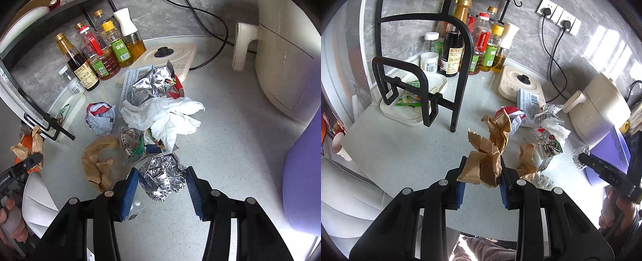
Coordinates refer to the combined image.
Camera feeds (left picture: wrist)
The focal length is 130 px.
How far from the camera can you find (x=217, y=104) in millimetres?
206

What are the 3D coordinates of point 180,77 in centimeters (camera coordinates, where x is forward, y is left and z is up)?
(23.2, -3.9, 10.3)

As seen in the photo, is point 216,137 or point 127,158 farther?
point 216,137

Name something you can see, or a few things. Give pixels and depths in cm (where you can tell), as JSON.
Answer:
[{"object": "flat cream appliance", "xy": [171, 56], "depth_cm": 29.5}, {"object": "flattened printed carton", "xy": [128, 84], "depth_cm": 23.6}, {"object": "silver foil bag", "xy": [153, 84], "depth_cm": 17.1}, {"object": "shiny printed snack wrapper", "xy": [135, 144], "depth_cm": 14.9}, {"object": "red-and-white crumpled wrapper", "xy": [101, 117], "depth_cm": 20.6}, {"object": "tall cream air fryer", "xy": [284, 57]}]

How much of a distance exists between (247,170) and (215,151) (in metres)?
0.056

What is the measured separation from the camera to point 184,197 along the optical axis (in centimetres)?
14.3

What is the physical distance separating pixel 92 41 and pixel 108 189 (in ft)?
1.286

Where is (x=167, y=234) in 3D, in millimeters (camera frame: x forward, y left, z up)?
(120, -9, -132)

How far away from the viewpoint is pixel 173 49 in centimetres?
31.3

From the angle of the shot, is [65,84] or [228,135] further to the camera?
[65,84]

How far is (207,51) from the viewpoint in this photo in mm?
317

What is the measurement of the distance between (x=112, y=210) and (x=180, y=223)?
0.358ft

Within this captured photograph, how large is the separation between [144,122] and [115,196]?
0.277 ft

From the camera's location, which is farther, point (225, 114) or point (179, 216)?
point (225, 114)

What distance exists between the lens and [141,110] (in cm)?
14.5

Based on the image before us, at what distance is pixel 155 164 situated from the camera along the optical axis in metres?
0.116

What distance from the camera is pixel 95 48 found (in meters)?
0.288

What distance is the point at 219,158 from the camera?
0.157m
